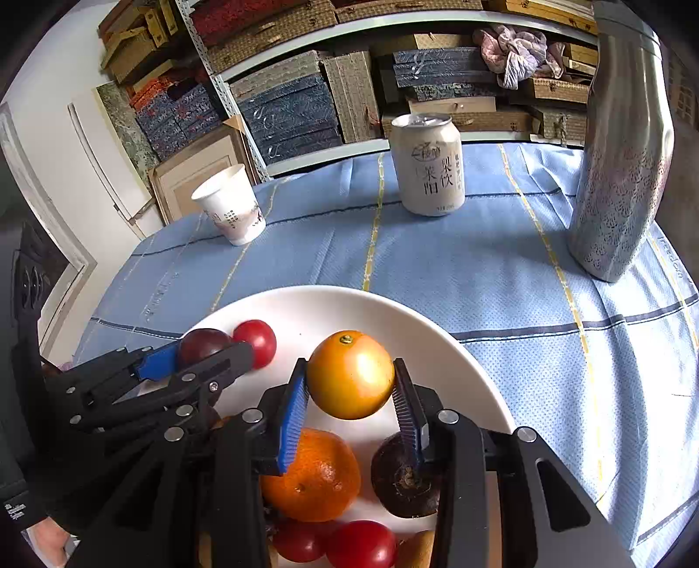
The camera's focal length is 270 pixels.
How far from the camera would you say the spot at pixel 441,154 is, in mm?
about 187 mm
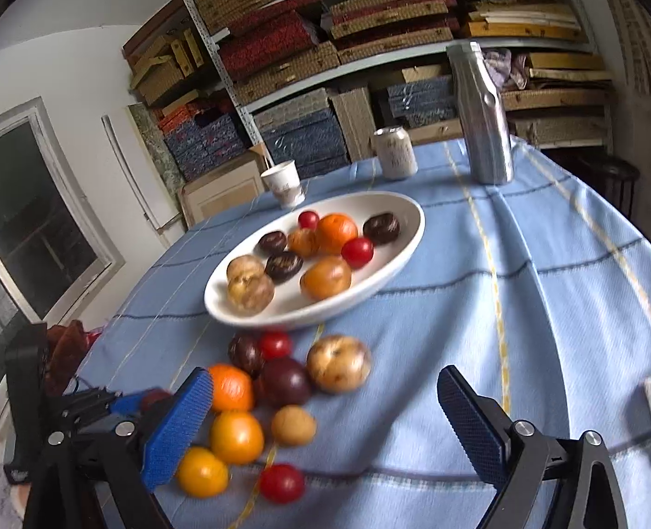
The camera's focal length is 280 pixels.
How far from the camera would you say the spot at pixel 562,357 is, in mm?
about 122 mm
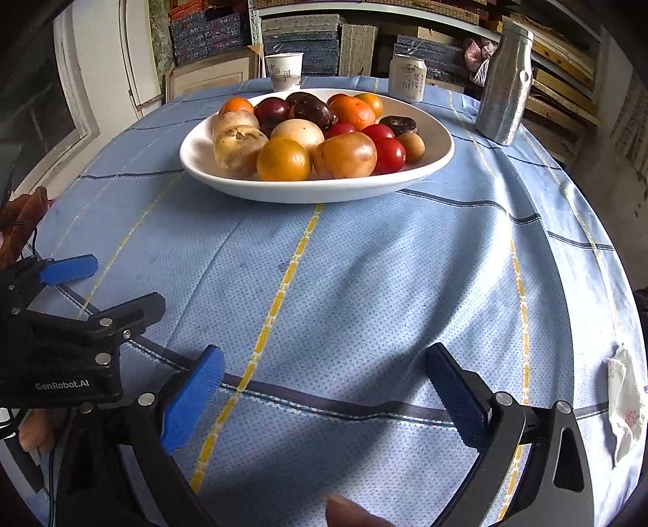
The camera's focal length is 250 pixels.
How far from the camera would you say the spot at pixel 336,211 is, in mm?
about 169 mm
